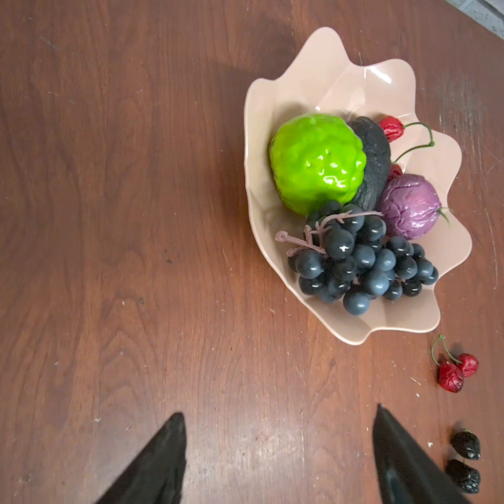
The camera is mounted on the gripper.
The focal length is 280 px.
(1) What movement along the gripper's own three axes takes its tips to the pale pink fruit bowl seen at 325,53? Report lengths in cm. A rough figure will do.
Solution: 4 centimeters right, 13 centimeters up and 25 centimeters forward.
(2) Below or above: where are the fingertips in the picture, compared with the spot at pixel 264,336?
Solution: Below.
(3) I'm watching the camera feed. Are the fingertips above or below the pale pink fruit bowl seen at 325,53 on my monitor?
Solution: Below.
